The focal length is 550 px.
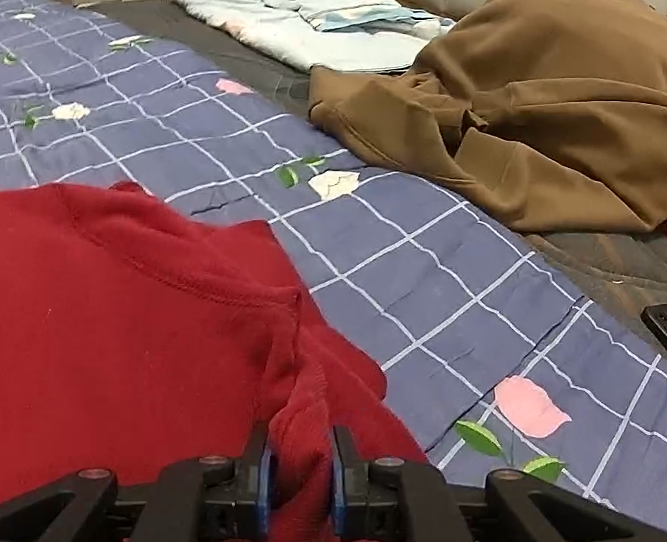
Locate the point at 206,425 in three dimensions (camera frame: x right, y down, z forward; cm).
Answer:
(-4.2, 5.1, 17.3)

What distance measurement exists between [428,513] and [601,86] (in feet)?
2.16

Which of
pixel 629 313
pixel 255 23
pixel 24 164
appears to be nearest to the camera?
pixel 24 164

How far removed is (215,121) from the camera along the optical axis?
496 millimetres

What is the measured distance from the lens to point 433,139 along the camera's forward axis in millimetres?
469

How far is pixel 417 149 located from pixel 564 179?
21.0cm

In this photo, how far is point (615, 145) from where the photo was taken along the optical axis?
58.3 centimetres

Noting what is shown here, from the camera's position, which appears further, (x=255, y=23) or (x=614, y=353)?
(x=255, y=23)

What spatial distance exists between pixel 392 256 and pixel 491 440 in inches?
6.01

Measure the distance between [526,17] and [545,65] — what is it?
0.262 ft

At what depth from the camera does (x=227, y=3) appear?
1.06m

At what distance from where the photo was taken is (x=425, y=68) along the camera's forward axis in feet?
2.65

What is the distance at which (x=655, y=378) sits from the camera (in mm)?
323

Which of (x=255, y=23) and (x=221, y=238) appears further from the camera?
(x=255, y=23)

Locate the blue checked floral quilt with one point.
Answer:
[150,105]

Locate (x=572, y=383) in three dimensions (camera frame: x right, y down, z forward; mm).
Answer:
(147, 67, 308)

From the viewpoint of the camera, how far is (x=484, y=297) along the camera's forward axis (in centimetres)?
35.6

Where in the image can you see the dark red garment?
[38,325]

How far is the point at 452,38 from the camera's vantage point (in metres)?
0.77
